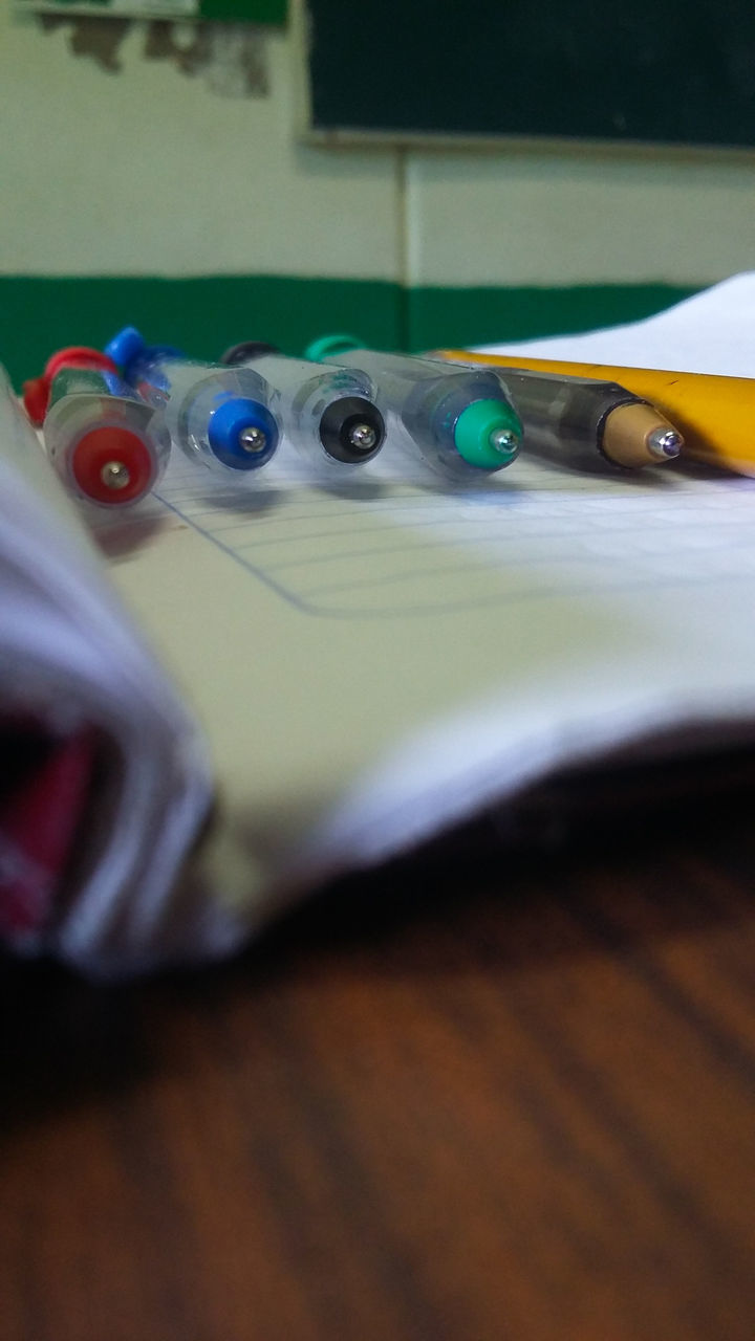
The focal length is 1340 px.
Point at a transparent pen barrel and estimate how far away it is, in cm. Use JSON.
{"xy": [439, 412], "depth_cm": 15.4}
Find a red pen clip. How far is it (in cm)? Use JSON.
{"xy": [51, 369], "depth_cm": 19.8}
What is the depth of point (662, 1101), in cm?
8.5
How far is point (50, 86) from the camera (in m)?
0.281
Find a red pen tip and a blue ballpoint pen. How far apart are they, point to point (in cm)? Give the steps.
Red pen tip: pixel (113, 465), depth ≈ 13.7 cm
Blue ballpoint pen: pixel (203, 403), depth ≈ 15.8 cm
Offset in the image plane ≈ 1.2 cm
Depth offset = 15.8 − 13.7 = 2.1 cm
Distance = √(offset in the image plane² + depth offset²) = √(1.2² + 2.1²) = 2.4 cm
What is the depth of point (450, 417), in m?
0.152
